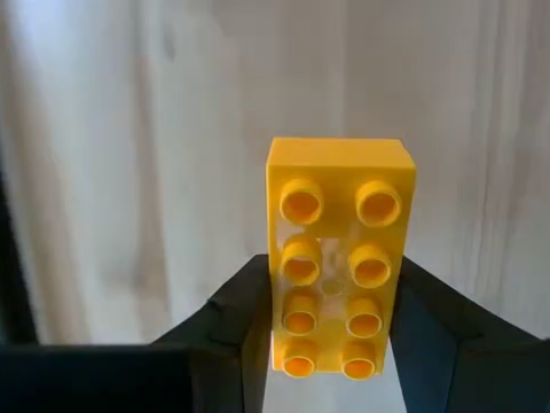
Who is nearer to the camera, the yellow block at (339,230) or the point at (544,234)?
yellow block at (339,230)

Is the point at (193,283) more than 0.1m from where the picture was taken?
yes

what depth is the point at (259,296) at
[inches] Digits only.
3.1

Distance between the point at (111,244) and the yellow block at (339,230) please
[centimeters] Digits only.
15.8

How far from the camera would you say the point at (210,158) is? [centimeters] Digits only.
17.2

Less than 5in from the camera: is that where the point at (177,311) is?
no

